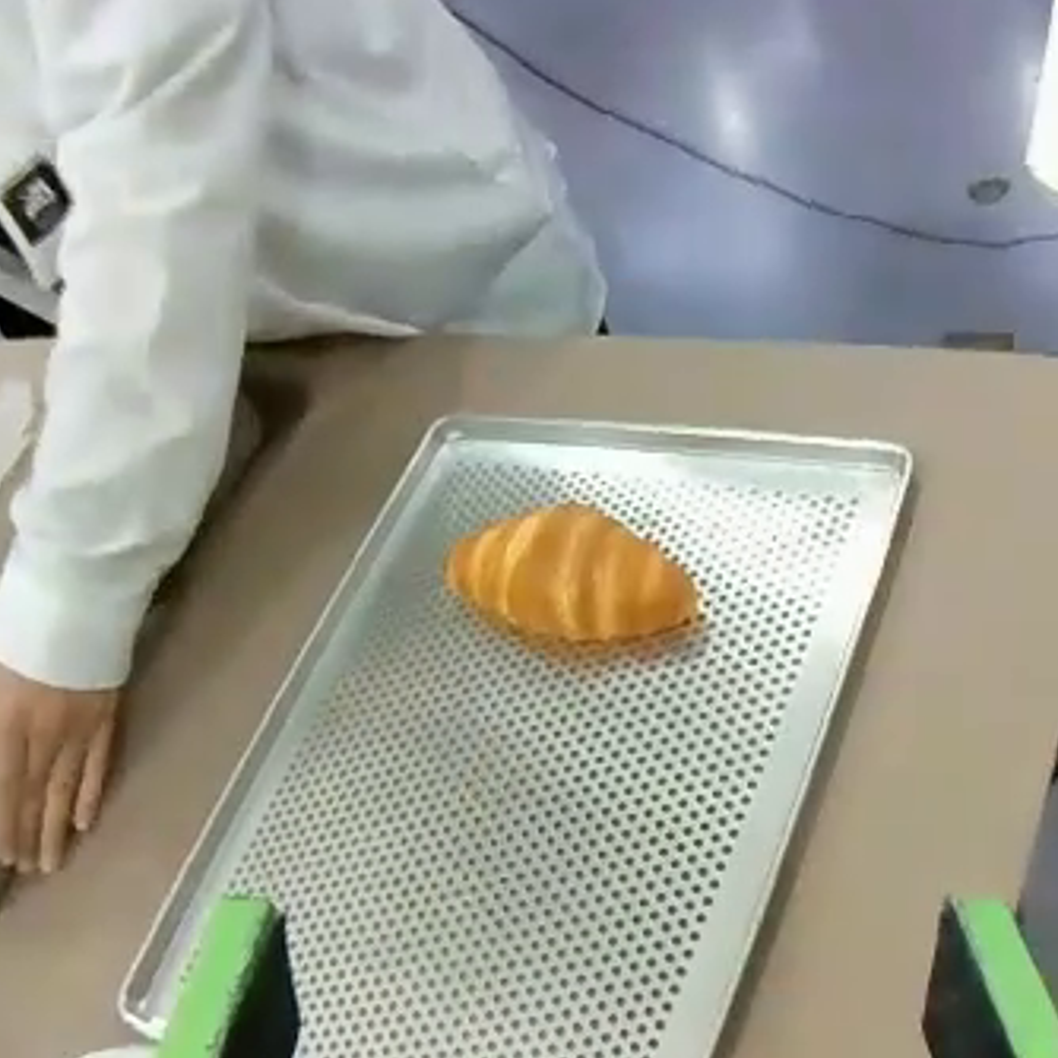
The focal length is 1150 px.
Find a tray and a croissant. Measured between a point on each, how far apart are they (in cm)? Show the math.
Tray: at (514, 841), depth: about 53.1 cm
Croissant: at (555, 571), depth: about 55.7 cm
Offset in the image plane: about 12.8 cm
Depth offset = 55.7 - 53.1 = 2.6 cm
Straight-line distance = sqrt(offset in the image plane^2 + depth offset^2) = sqrt(12.8^2 + 2.6^2) = 13.1 cm
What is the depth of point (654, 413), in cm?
66.3
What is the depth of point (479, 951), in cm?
50.2
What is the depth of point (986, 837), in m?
0.452
